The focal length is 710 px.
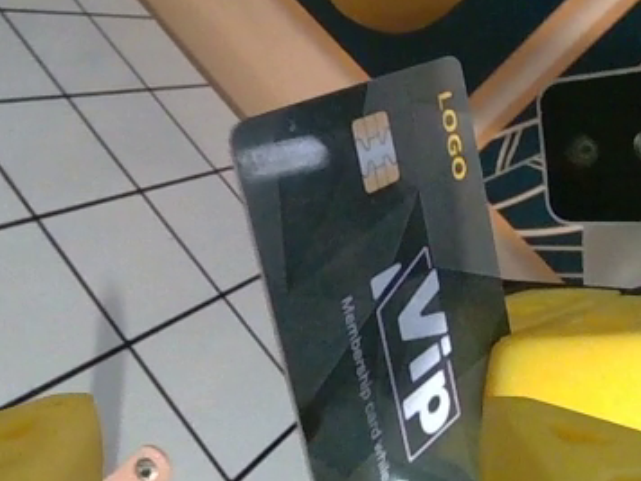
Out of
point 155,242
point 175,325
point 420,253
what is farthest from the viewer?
point 155,242

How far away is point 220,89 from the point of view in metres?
0.722

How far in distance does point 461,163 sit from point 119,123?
48.6cm

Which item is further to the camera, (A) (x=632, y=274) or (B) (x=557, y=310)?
(A) (x=632, y=274)

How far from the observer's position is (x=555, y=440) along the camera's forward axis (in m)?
0.081

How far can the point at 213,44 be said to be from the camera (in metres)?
0.760

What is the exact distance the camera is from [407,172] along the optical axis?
0.112 metres

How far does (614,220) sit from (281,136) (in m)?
0.139

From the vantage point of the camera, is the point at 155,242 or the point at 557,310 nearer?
the point at 557,310

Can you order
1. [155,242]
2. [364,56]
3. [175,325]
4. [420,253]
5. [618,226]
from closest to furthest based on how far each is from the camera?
[420,253] < [618,226] < [175,325] < [155,242] < [364,56]

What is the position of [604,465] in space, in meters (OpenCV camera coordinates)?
(0.029, 0.023, 0.076)

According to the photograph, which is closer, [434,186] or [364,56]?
[434,186]

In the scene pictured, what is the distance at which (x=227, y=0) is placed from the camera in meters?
0.741

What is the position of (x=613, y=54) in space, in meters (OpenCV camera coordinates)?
(0.245, -0.156, 0.598)

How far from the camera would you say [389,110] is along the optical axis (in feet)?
0.356

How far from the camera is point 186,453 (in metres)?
0.406

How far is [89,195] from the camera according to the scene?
1.589 ft

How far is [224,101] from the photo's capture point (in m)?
0.716

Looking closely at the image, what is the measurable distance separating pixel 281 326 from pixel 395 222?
2.7cm

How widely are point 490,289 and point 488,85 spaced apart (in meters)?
0.554

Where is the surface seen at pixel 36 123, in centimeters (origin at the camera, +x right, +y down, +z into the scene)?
(-20.4, -8.4, 49.6)

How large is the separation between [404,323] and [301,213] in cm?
2.8

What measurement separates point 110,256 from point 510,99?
383 millimetres
